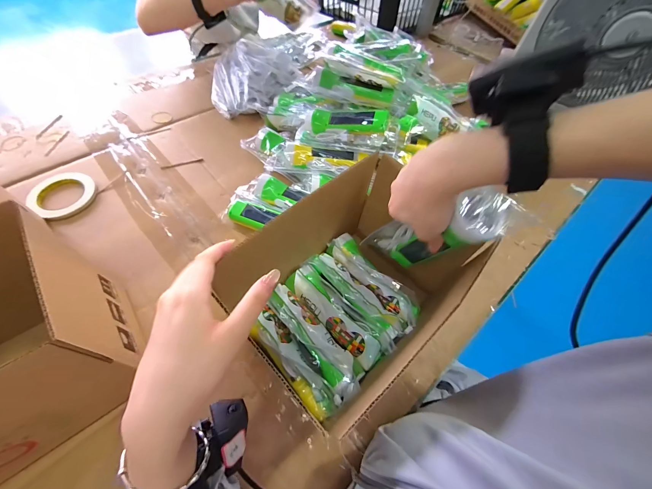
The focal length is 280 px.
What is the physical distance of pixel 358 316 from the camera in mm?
389

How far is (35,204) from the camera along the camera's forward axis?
0.53 m

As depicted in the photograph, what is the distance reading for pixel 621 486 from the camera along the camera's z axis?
15.8cm

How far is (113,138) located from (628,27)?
110.1 cm

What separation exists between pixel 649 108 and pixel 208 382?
0.32 m

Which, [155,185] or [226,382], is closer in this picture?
[226,382]

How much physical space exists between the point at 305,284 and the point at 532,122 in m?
0.31

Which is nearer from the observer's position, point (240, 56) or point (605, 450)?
point (605, 450)

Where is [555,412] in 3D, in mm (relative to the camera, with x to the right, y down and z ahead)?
(169, 124, 208)

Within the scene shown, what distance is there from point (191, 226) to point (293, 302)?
0.27m

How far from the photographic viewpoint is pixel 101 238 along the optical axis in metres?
0.51

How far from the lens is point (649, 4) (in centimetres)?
54.2

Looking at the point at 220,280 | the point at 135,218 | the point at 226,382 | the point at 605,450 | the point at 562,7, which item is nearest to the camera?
the point at 605,450

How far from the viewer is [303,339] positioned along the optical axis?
371mm

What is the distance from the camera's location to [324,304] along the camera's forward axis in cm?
39.9

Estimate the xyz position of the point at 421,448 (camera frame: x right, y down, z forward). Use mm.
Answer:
(74, 159, 219)

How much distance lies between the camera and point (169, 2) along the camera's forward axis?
0.68 metres

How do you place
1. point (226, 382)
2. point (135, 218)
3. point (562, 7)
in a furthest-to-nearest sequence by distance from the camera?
point (562, 7) → point (135, 218) → point (226, 382)

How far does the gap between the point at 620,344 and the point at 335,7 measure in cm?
136.1

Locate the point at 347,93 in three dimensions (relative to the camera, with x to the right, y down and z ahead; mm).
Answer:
(43, -308, 577)

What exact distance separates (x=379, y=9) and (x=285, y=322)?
43.27 inches

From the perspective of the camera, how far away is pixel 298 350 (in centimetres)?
37.2

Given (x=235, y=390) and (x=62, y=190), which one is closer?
(x=235, y=390)
